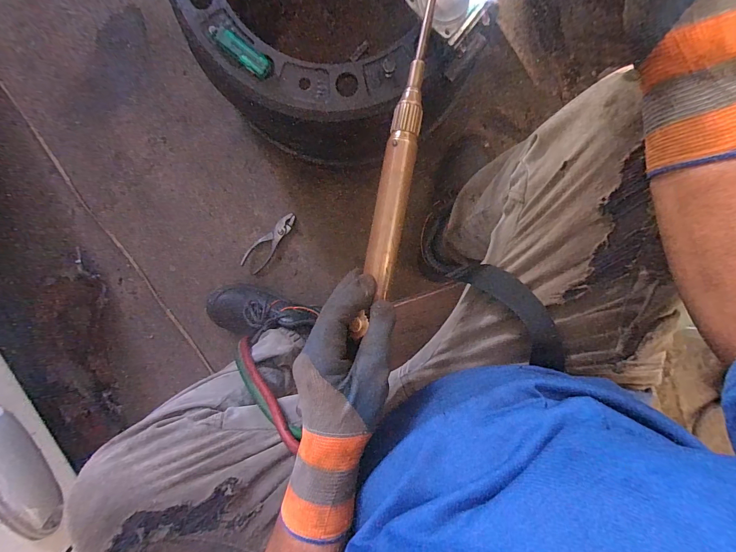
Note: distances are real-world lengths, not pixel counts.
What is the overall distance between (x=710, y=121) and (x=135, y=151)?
31.80 inches

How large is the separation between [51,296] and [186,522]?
1.774 feet

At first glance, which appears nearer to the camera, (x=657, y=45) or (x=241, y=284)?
(x=657, y=45)

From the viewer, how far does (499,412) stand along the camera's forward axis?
0.835 ft

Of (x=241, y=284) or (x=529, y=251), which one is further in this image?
(x=241, y=284)

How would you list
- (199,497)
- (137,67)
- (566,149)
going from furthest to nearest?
(137,67), (199,497), (566,149)

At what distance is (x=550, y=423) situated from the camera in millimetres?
237

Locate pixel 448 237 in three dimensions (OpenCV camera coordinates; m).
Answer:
(0.122, -0.058, 0.528)

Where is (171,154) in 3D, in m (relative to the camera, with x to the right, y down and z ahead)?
(-0.380, -0.234, 0.677)

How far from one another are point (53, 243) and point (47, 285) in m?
0.083

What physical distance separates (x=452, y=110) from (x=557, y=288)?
1.514 feet

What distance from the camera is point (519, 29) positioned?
0.633 metres

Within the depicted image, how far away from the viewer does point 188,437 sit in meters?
0.377

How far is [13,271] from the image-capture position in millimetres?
574

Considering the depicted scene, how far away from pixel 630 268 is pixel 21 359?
80.8 centimetres

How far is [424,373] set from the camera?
386 millimetres

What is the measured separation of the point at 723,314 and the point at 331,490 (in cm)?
29.5

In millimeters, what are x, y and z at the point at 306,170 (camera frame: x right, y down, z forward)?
(-118, -202, 668)

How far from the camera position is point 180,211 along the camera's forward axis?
2.304 ft

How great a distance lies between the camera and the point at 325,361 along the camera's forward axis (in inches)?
10.52

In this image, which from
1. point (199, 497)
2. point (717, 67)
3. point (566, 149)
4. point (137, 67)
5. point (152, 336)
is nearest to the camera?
point (717, 67)

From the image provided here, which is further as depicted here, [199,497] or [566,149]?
[199,497]

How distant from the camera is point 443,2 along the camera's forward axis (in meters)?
0.344
